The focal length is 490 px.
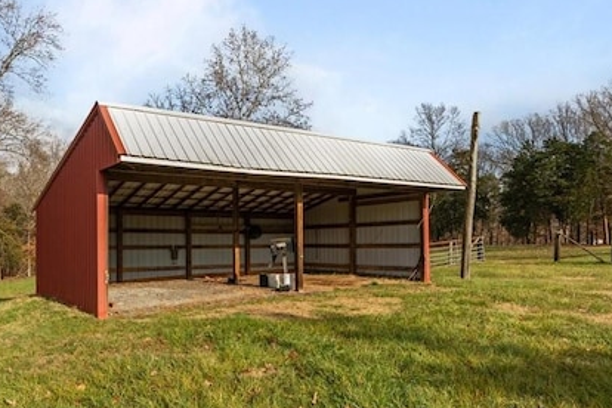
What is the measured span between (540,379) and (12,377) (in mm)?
5428

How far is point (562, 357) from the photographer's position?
5.50 metres

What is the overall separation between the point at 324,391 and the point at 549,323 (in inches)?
167

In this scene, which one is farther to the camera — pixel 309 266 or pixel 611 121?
pixel 611 121

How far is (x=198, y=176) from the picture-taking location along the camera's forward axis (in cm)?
1019

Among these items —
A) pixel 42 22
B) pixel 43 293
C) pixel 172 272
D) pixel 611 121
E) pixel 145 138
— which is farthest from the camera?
pixel 611 121

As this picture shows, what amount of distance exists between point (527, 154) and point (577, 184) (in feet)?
15.1

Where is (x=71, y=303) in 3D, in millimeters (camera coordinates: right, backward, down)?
(-5101, -10019, 2175)

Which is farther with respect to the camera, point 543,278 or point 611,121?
point 611,121

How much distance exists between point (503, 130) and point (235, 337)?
49164mm

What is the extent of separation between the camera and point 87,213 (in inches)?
364

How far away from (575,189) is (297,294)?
103 feet

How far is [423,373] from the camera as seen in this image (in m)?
4.79

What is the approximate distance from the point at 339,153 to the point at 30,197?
27.8 m

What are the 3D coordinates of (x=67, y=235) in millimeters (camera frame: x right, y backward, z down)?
(-5386, -10400, 715)

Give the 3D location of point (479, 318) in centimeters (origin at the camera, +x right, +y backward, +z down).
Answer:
(249, -751, 168)

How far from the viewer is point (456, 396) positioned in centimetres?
420

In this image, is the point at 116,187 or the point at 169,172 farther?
the point at 116,187

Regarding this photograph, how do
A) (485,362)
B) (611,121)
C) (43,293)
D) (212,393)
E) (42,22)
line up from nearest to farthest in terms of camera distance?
(212,393)
(485,362)
(43,293)
(42,22)
(611,121)

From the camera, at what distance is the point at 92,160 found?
9170 mm

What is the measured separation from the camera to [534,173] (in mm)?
37447

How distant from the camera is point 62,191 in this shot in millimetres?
10829

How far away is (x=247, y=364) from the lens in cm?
513
